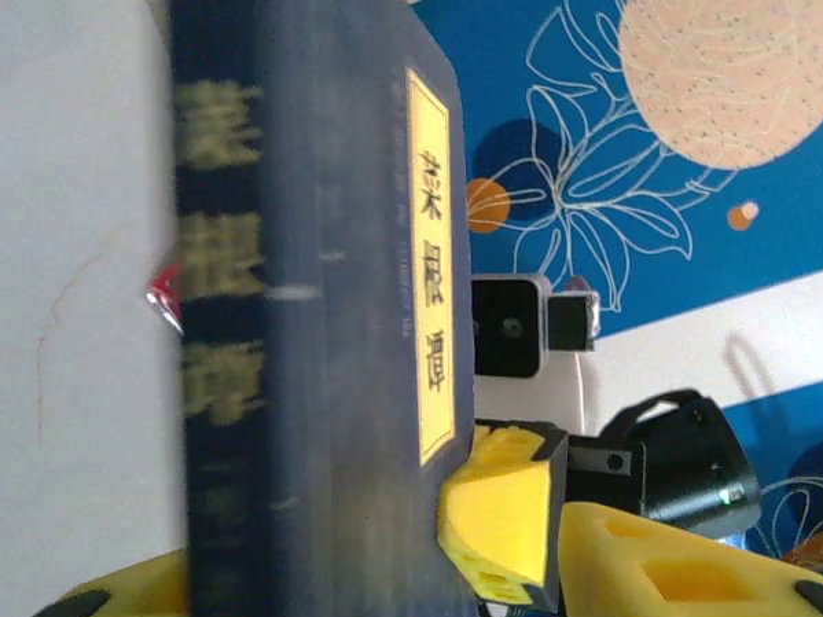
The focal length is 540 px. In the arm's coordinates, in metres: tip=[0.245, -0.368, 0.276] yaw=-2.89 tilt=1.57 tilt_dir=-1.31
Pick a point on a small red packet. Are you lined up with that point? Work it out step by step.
Small red packet: pixel (162, 298)
Going straight down, the gripper lands: left of the picture
Offset right in the picture ≈ -0.001 m
Offset up in the picture ≈ 0.329 m
Picture right, in the arm's axes = (cos(yaw), sin(yaw)) = (cos(-2.89), sin(-2.89)) = (-0.969, -0.249)
Picture up, in the arm's axes = (-sin(yaw), cos(yaw)) = (0.249, -0.969)
Move = offset right × picture right + offset up × picture up = -0.001 × (-0.969, -0.249) + 0.329 × (0.249, -0.969) = (0.083, -0.319) m
Target = tip + move = (0.245, -0.368) + (0.083, -0.319) = (0.328, -0.687) m
Length of the move = √(0.083² + (-0.319)²) = 0.330 m
Lined up (within 0.02 m)? 0.330 ≥ 0.02, so no
